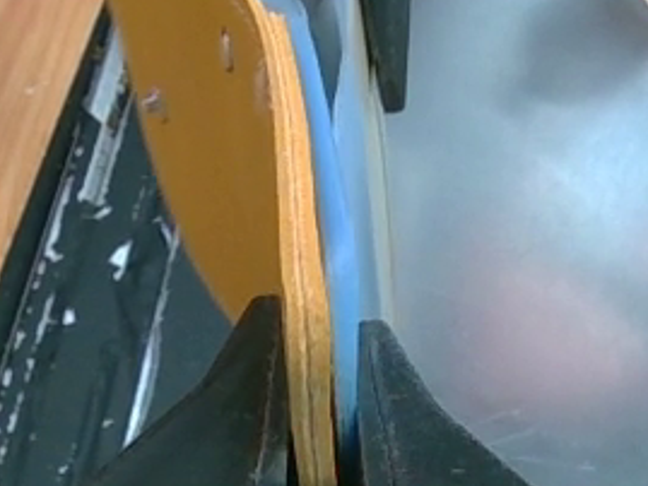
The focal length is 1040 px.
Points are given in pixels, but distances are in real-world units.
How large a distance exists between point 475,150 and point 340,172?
558 mm

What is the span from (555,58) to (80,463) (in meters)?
0.46

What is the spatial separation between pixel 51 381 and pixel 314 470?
410 millimetres

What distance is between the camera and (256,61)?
0.454 feet

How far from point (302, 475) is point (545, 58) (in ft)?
2.27

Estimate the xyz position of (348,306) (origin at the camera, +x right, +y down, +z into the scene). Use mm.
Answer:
(3, 7, 120)

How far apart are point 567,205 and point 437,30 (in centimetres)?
14.9

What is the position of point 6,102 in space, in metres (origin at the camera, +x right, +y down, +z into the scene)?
(-0.162, -0.072, 0.527)

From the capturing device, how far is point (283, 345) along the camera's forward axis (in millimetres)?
114

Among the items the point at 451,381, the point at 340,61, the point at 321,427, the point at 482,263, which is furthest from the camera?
the point at 482,263

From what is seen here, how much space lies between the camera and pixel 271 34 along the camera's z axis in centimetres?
13.5

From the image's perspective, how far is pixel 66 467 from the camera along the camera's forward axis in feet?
1.54

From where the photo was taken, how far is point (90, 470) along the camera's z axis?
0.47 metres

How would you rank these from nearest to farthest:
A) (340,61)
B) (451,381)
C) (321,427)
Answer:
1. (321,427)
2. (340,61)
3. (451,381)

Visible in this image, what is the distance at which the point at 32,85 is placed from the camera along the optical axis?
0.54 metres

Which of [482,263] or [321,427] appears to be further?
[482,263]

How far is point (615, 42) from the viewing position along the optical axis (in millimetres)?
807

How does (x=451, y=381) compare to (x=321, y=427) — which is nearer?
(x=321, y=427)

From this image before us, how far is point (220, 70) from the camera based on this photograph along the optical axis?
152mm

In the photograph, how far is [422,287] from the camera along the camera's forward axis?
1.993ft

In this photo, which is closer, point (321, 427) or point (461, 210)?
point (321, 427)

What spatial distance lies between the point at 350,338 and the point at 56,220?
1.378ft

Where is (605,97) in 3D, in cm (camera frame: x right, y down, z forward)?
(21.0, -10.9, 76.9)
